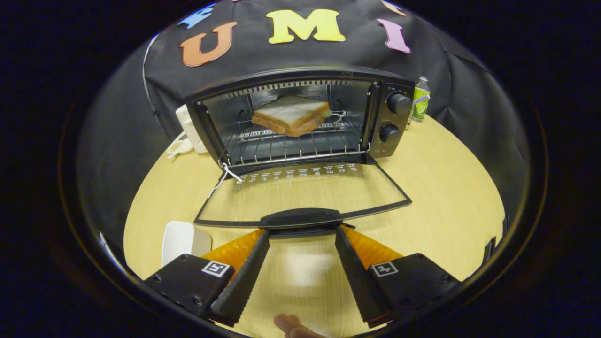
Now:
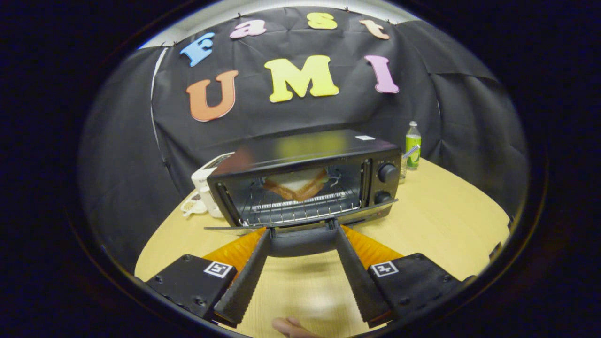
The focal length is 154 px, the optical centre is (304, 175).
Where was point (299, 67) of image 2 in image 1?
[304, 17]
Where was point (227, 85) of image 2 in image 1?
[223, 34]
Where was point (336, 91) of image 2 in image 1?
[342, 38]
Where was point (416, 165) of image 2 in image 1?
[421, 117]
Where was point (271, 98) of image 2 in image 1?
[270, 40]
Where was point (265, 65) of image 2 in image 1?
[268, 14]
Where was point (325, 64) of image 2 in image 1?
[332, 17]
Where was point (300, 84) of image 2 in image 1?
[303, 29]
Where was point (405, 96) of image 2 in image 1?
[417, 59]
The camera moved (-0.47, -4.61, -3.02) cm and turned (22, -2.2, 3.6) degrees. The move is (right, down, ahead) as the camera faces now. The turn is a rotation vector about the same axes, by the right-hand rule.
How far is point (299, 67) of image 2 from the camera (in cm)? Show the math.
Same point in image 1: (304, 17)
Lens distortion: too large to triangulate
Depth ≈ 61.5 cm
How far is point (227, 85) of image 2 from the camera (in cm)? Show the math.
Same point in image 1: (223, 34)
Lens distortion: too large to triangulate
Depth ≈ 60.0 cm
